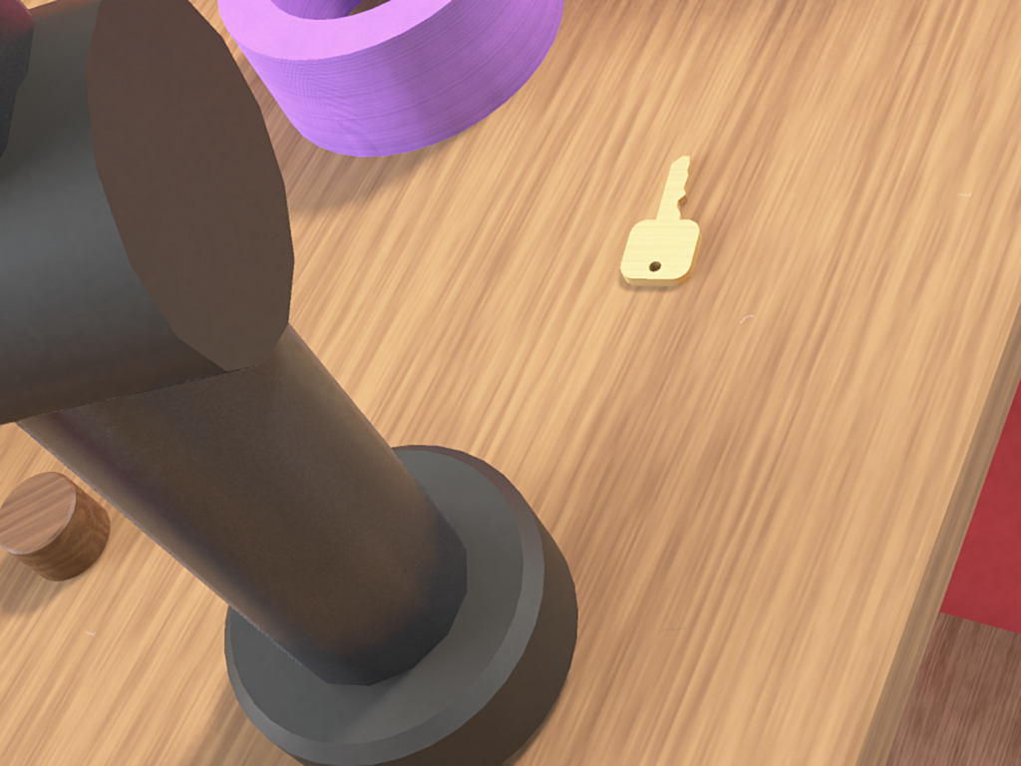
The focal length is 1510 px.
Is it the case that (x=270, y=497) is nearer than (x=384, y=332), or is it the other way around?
(x=270, y=497)

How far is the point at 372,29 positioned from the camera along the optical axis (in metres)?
0.480

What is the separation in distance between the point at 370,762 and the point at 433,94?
231mm

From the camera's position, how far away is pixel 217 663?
1.404ft

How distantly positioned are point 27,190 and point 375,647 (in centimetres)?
16.1

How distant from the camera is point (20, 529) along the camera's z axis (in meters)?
0.454

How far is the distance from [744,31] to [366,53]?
0.123 meters

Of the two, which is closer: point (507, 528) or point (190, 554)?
point (190, 554)

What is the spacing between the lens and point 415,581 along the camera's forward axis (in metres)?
0.349

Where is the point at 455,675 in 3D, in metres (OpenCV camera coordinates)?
(-0.013, 0.070, 0.359)

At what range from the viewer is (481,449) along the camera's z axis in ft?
1.432

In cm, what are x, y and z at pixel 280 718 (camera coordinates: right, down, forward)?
(-5.6, 8.2, 36.9)

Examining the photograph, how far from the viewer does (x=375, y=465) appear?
331mm

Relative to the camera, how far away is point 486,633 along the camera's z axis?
1.187 feet

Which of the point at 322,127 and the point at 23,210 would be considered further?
the point at 322,127

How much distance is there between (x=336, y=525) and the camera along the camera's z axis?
319 mm

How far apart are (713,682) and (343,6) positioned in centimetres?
30.9

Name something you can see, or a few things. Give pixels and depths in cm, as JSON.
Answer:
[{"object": "cylinder", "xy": [53, 527], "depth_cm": 45.0}]
